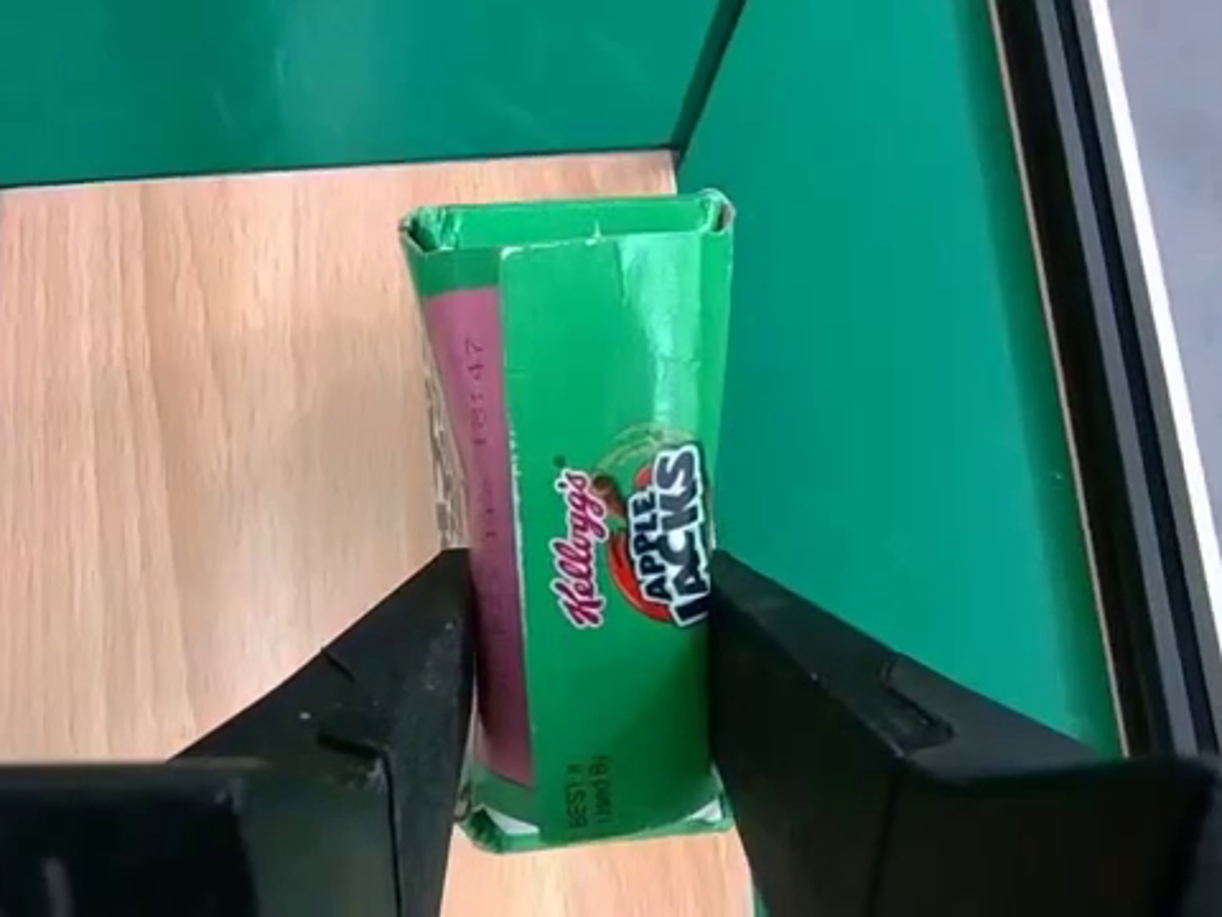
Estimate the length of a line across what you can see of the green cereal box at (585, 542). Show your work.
Physical size ≈ 7.1 cm
Endpoints: (566, 202), (602, 836)
Size in the image = √((602 − 566)² + (836 − 202)²) = 635 px
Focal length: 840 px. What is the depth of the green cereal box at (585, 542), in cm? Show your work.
Depth = focal length × physical size / size in the image = 840 × 7.1 / 635 = 9.4 cm
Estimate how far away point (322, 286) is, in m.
0.228
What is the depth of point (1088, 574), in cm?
26.3
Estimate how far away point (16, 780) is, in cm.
3.5
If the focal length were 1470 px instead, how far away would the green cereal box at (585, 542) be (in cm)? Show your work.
Depth = focal length × physical size / size in the image = 1470 × 7.1 / 635 = 16.4 cm
